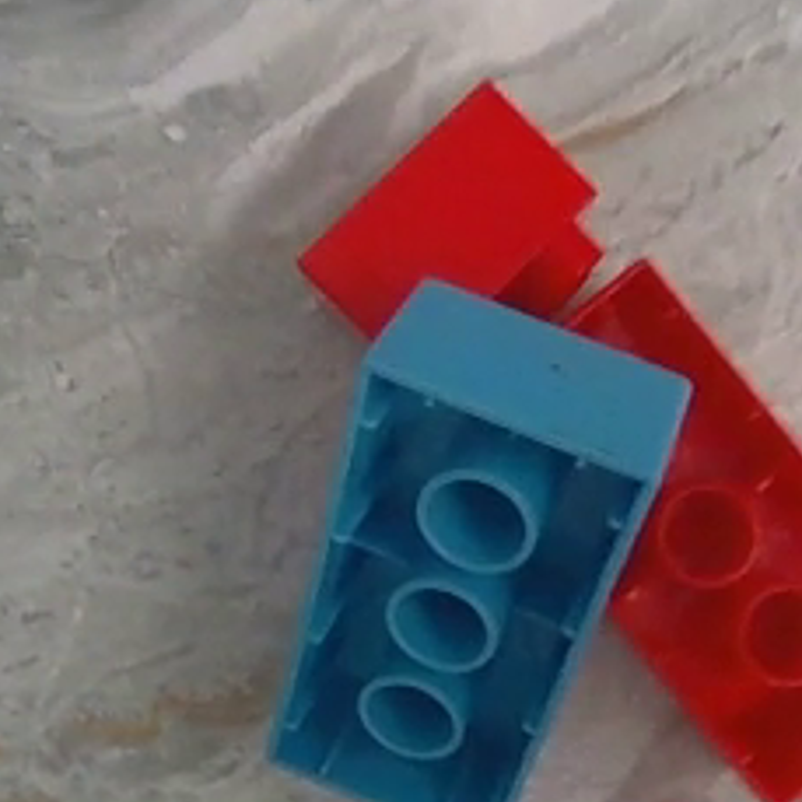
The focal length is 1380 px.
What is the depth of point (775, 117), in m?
0.195
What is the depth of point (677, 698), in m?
0.172
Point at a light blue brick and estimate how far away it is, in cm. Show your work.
Location: (513, 443)
Opposite edges: (331, 511), (596, 620)
Apparent size = √((596 − 331)² + (620 − 511)²) = 287 px
True size ≈ 3.1 cm
Depth = focal length × true size ÷ apparent size = 1380 × 3.1 ÷ 287 = 14.9 cm
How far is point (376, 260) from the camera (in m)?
0.160
